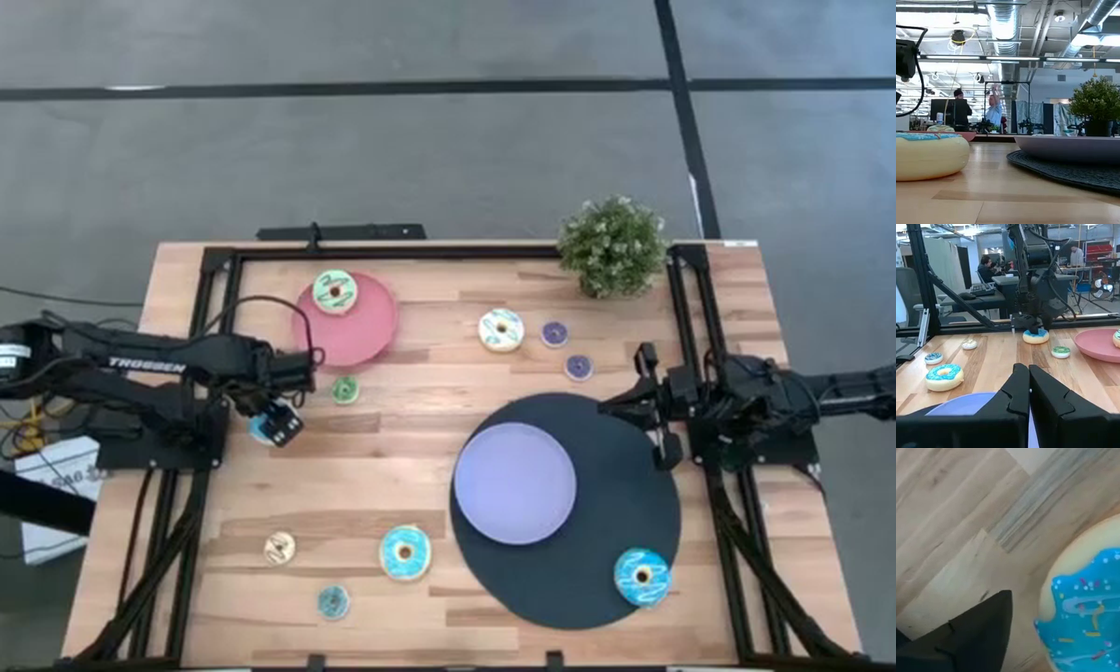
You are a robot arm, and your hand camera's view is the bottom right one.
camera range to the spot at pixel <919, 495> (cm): 11.7
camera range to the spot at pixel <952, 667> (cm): 6.1
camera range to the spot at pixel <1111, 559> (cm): 7.7
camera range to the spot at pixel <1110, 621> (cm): 8.5
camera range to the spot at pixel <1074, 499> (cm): 9.9
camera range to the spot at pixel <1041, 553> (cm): 11.1
